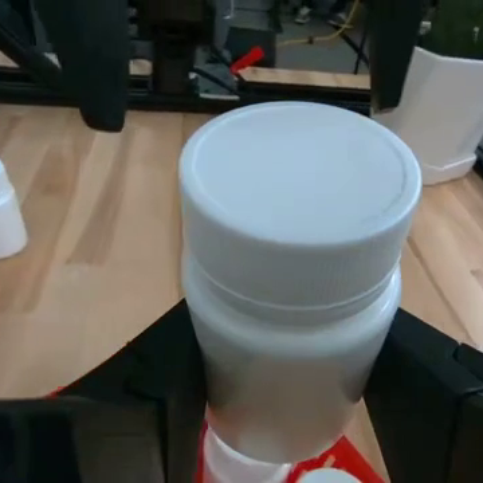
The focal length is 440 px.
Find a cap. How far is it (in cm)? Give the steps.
Location: (298, 201)
Edge pixels: (183, 207), (415, 207)
Apparent span = 415 − 183 = 232 px
Actual span ≈ 3.1 cm
Depth = focal length × actual span / apparent span = 440 × 3.1 / 232 = 5.9 cm
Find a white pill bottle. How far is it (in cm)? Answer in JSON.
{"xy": [299, 255], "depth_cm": 5.3}
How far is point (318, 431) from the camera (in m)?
0.09
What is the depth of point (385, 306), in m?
0.07
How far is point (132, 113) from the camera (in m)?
0.55
